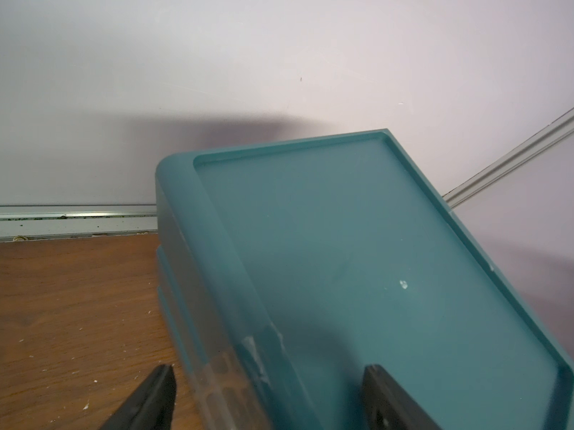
[request] From where this photo was taken, how far away is the surface at (400,25)?
[reply] ~9.2 inches
[request] Which sits in front relative to the camera, the surface at (172,53) or the surface at (426,290)?
[reply] the surface at (426,290)
[request] Is the surface at (66,138) further away from the camera than the surface at (361,159)?
[reply] yes
[request] Relative to the camera, is the surface at (50,34) nearer than the surface at (388,319)?
[reply] no
[request] In three-dimensional space, how far apart are the surface at (50,34) and the surface at (66,138)?
[reply] ~3.5 inches
